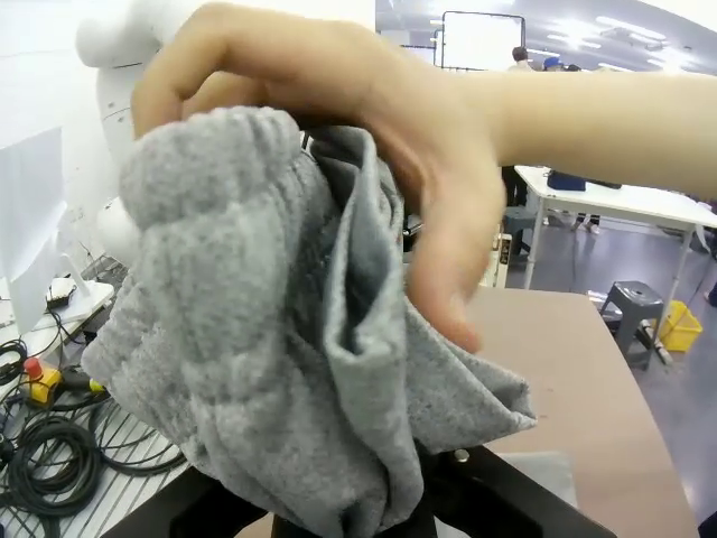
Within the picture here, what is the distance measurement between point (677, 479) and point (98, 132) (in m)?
3.568

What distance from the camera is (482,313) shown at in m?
0.738

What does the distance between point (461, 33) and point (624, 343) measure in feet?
11.897

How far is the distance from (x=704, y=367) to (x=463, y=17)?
13.196ft

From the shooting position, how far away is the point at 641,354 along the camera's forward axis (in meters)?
1.783

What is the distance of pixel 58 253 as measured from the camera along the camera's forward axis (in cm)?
80.3

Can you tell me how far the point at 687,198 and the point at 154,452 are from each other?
2676 millimetres

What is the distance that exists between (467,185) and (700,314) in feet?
10.862

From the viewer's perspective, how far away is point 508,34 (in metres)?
3.600

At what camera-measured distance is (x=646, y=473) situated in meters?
0.379

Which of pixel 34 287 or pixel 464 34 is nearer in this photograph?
pixel 34 287

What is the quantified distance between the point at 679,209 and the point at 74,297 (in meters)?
2.469

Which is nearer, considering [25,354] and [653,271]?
[25,354]

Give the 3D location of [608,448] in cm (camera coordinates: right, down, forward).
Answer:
(32.8, 22.3, 42.7)

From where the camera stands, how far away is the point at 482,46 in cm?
373.5

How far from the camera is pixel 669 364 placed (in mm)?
1823

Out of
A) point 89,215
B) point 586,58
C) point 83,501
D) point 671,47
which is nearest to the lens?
point 83,501

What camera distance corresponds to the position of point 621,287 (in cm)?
179.8

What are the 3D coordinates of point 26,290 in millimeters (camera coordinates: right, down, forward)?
(-646, 23, 600)

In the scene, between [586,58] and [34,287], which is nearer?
[34,287]

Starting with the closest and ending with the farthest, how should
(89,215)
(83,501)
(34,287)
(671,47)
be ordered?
(83,501) < (34,287) < (89,215) < (671,47)

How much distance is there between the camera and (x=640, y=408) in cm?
48.3

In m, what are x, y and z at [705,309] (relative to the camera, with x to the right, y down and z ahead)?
(2.675, 0.240, 2.298)
